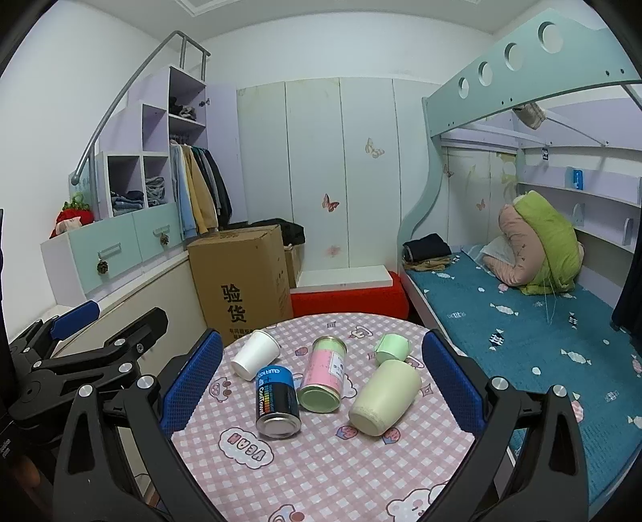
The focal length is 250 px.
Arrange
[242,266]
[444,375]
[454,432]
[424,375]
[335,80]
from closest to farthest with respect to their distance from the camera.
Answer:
1. [444,375]
2. [454,432]
3. [424,375]
4. [242,266]
5. [335,80]

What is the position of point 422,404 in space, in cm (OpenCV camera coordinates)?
(16.5, 23.1, 32.6)

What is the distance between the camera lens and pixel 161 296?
0.926m

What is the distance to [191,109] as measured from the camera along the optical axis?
1299 millimetres

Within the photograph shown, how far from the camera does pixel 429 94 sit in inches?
55.71

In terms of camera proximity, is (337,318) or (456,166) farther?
(456,166)

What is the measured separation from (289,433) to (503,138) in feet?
7.354

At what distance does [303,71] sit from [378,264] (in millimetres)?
1583

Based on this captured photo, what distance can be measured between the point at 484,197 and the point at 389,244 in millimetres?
902

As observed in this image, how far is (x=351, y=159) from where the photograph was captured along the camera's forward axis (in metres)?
1.619

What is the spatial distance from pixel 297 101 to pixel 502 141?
163.3cm

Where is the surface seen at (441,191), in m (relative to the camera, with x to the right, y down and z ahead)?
(0.895, -0.518, 1.632)

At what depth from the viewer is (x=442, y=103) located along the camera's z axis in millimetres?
1161

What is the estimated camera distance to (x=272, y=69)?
1421mm

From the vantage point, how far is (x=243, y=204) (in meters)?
1.689

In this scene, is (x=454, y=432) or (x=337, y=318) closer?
(x=454, y=432)

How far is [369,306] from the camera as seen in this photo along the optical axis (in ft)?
5.002

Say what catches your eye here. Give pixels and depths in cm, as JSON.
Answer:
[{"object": "small mint green cup", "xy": [392, 347], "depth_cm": 41.2}, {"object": "white paper cup", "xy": [255, 354], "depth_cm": 42.9}, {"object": "pink checked cloth", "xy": [321, 474], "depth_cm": 23.4}, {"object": "pale green cup", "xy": [385, 396], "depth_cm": 28.8}]
